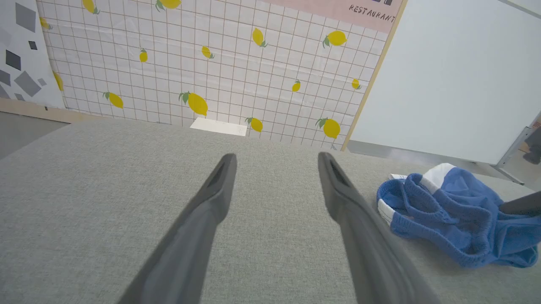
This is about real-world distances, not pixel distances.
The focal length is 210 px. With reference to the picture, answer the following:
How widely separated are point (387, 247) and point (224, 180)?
0.063 metres

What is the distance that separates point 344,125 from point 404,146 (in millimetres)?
520

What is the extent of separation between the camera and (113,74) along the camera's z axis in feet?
2.613

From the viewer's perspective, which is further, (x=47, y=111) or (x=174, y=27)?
(x=47, y=111)

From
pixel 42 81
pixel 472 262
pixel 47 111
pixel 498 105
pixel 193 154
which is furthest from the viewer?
pixel 498 105

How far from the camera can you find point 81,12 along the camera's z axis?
68.1 centimetres

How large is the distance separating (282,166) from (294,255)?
0.488 feet

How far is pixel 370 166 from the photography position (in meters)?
0.389

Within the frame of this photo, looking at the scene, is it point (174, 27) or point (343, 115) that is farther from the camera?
point (343, 115)

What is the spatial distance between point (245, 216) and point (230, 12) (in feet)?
2.347

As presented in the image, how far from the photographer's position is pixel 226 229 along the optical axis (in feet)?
0.694

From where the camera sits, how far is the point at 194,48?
75.3 cm

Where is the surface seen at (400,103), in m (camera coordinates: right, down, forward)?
(0.670, -0.204, 1.035)

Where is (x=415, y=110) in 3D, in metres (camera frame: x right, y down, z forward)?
(0.769, -0.171, 1.055)

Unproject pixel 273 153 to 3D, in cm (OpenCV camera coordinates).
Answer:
(0.8, 1.7, 36.7)

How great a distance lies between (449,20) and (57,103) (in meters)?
1.740

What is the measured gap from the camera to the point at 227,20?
2.330ft

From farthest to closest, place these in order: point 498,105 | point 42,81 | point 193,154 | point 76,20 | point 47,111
point 498,105 → point 47,111 → point 42,81 → point 76,20 → point 193,154

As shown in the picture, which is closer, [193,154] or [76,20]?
[193,154]

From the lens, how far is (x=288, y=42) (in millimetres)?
750

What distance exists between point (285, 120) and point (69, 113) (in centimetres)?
96.2

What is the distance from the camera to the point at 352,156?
1.389ft

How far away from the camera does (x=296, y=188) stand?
0.285 metres
